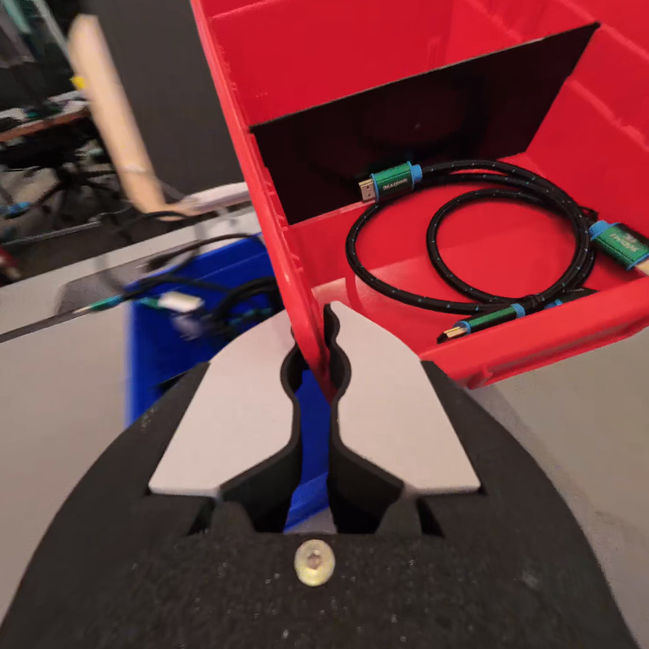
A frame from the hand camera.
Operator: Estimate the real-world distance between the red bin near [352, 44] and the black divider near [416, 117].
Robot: I'd say 12.0 centimetres.
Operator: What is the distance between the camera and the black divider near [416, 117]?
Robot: Maybe 20.0 centimetres.
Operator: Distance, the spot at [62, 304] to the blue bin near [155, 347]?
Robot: My estimate is 33.6 centimetres.
